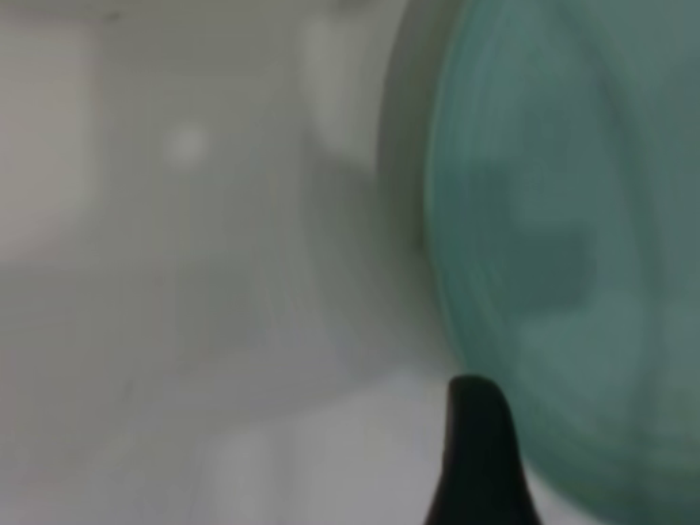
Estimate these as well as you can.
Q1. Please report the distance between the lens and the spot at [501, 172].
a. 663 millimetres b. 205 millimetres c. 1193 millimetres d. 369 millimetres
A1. b

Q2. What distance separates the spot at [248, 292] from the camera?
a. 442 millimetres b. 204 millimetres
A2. b

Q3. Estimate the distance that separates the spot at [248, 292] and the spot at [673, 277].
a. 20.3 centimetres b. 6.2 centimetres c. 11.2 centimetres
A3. c

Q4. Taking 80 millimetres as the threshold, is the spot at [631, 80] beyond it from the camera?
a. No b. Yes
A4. b

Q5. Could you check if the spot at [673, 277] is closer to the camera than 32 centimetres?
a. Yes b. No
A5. a

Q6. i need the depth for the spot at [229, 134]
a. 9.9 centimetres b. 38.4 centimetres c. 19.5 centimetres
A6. c

